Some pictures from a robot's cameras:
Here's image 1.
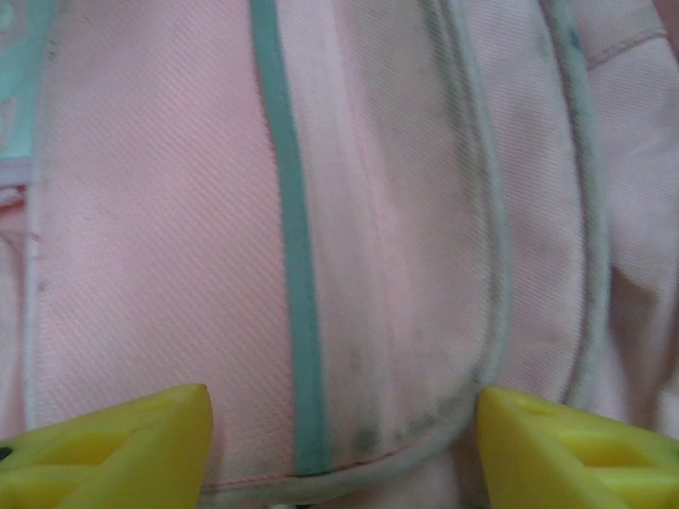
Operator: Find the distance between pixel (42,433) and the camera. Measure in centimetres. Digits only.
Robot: 7.0
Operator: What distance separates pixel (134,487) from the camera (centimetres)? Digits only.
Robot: 6.1
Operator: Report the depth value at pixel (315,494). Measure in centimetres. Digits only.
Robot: 9.3
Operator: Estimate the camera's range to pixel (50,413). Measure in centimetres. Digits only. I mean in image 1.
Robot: 12.8
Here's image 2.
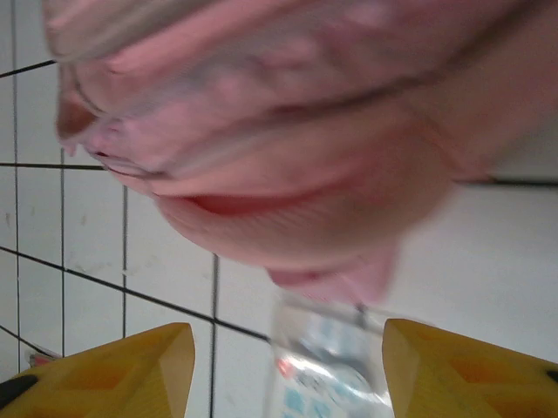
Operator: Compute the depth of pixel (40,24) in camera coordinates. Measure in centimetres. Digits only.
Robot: 33.5
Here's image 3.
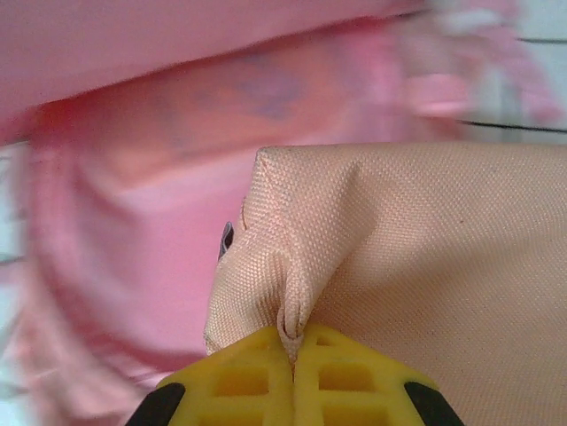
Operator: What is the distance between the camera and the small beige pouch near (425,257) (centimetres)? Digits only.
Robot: 11.1
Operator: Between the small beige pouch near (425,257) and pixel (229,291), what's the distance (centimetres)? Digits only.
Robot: 6.2
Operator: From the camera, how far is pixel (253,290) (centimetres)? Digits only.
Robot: 8.8
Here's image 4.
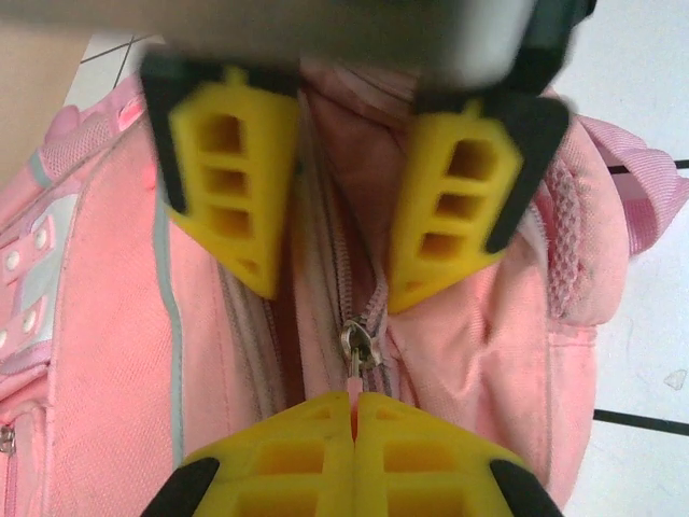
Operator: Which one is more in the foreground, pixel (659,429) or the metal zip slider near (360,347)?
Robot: metal zip slider near (360,347)
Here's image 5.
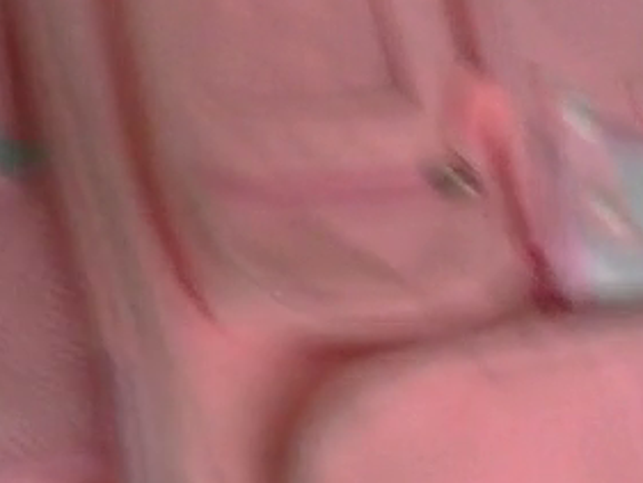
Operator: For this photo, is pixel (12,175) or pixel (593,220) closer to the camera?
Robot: pixel (12,175)
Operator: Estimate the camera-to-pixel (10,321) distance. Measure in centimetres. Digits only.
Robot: 20.9
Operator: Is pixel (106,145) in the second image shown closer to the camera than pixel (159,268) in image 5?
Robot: Yes.
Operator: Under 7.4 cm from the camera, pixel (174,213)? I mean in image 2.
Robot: No.
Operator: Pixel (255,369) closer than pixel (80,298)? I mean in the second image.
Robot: Yes.
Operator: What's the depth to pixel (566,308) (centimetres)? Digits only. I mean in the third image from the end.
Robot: 12.7
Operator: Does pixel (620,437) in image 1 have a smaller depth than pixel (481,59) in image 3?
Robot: Yes.
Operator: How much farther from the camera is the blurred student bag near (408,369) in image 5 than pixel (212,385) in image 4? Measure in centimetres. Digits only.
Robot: 9.4
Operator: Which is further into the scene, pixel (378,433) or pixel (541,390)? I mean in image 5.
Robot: pixel (541,390)
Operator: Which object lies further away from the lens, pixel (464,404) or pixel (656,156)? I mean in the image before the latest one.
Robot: pixel (656,156)
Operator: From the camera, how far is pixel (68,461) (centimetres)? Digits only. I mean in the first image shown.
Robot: 6.8
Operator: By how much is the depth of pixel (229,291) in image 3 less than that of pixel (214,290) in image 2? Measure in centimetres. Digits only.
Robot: 13.6
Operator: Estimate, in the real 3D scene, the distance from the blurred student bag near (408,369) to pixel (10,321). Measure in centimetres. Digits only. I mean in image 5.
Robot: 9.9
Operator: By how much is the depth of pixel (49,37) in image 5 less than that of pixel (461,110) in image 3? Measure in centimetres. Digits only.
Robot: 8.9
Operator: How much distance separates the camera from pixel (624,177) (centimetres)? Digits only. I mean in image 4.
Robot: 15.8
